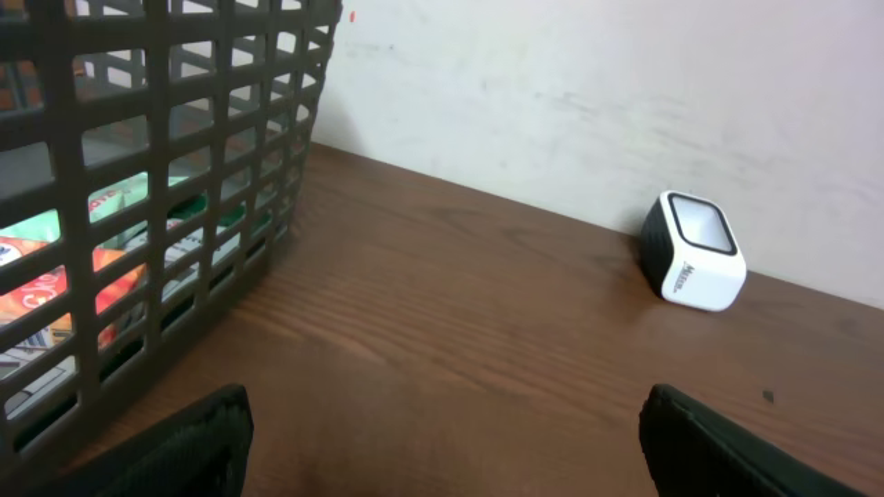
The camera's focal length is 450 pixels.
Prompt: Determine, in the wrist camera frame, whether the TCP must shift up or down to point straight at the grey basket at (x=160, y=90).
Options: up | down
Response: up

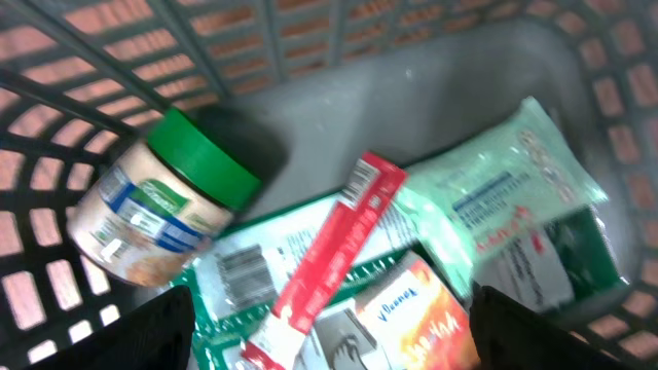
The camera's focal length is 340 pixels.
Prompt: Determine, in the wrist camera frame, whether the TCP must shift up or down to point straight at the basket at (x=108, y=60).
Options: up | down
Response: up

